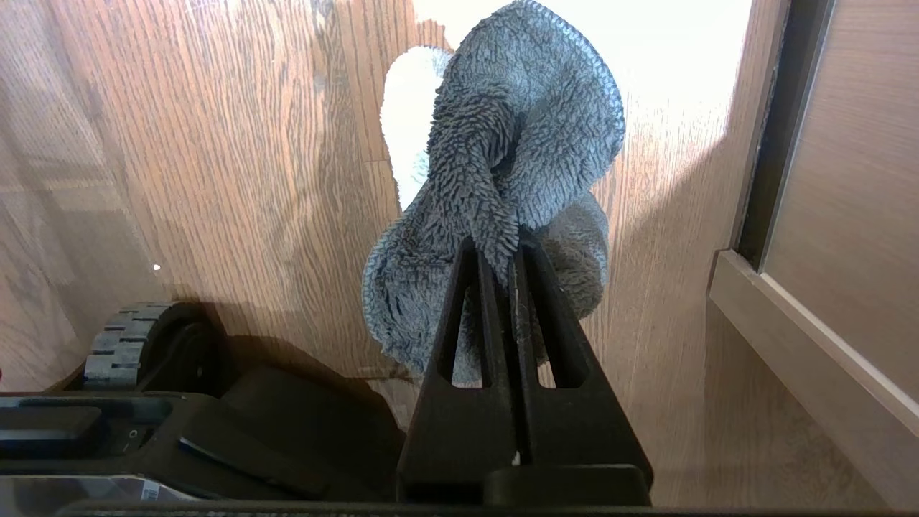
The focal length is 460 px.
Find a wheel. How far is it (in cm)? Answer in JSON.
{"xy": [154, 345], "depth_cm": 43.4}
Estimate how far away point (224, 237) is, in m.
0.477
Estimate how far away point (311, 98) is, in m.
0.411
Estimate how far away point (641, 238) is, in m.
0.468
